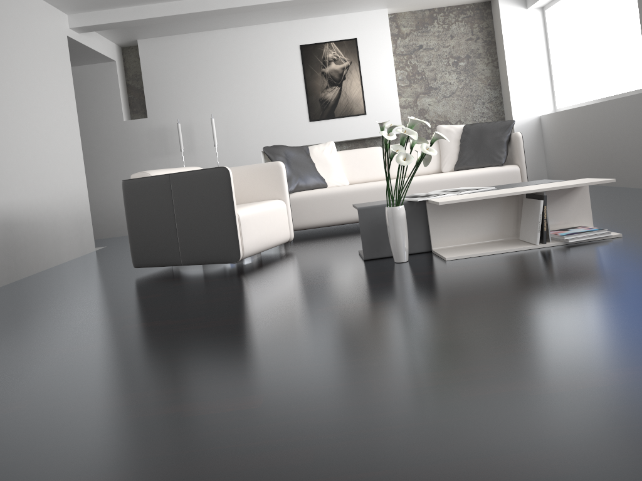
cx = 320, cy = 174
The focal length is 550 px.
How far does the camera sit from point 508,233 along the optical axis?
323 cm

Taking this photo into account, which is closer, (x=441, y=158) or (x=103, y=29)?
(x=441, y=158)

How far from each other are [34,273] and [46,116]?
1.47m

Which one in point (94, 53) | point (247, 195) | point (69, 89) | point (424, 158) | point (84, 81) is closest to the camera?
point (424, 158)

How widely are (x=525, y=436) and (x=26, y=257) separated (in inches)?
171

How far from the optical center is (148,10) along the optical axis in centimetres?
582

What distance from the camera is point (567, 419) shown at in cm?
114

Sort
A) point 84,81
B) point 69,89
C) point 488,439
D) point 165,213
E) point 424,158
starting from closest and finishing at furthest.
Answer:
point 488,439
point 424,158
point 165,213
point 69,89
point 84,81

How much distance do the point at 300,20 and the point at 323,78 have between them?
31.5 inches

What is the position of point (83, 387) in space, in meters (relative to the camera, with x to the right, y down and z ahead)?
(-0.73, 0.66, 1.70)

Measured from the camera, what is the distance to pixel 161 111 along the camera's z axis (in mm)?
7154

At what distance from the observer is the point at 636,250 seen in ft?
8.53

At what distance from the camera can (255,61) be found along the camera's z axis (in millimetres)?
7155

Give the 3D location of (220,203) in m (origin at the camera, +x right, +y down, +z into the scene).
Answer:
(-0.63, 0.19, 3.46)

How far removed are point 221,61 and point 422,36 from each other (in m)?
2.71

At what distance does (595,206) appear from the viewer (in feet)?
14.1

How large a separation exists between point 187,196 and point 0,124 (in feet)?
6.18

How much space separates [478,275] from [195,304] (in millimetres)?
1338

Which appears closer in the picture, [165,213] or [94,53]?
[165,213]

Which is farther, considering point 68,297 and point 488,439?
point 68,297

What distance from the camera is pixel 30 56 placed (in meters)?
4.91

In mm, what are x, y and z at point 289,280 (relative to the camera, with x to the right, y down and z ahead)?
(-169, 566, 2945)

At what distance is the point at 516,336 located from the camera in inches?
65.7
